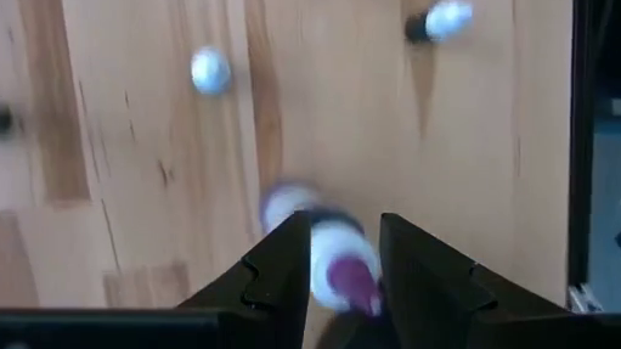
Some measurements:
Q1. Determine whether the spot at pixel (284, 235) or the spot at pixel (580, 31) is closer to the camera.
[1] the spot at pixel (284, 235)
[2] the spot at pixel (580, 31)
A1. 1

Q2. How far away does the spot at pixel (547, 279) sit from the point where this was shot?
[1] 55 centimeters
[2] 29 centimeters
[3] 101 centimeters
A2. 2

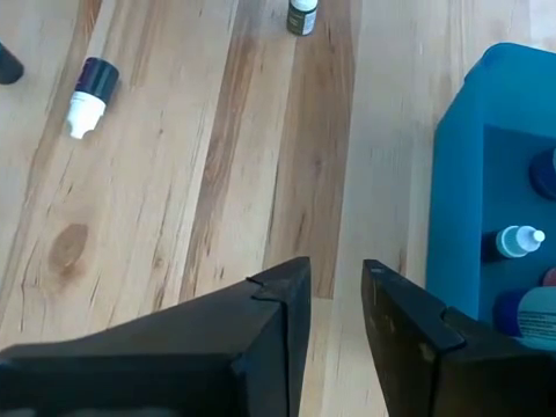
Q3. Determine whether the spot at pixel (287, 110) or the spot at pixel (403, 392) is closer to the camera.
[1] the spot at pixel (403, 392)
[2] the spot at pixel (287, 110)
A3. 1

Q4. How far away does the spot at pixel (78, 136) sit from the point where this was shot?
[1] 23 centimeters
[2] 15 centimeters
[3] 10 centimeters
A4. 1

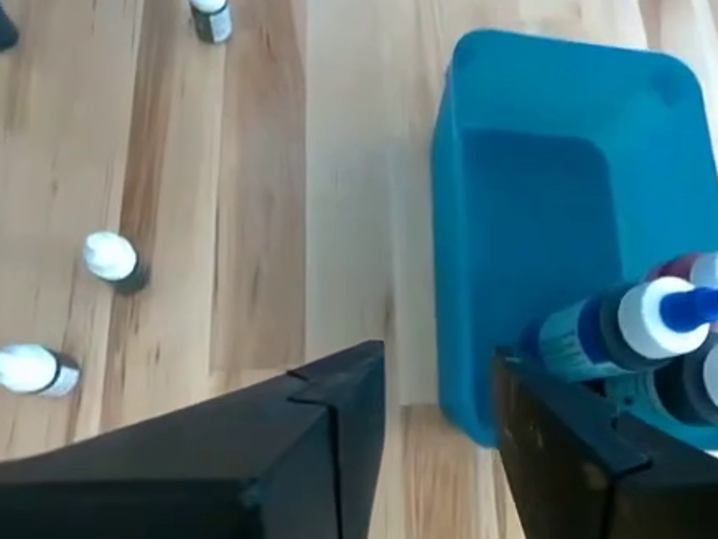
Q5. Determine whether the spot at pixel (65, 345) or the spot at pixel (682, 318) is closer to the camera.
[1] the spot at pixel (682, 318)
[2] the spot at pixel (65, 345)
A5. 1

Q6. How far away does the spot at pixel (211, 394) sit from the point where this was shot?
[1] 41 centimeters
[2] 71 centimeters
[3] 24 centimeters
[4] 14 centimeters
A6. 3

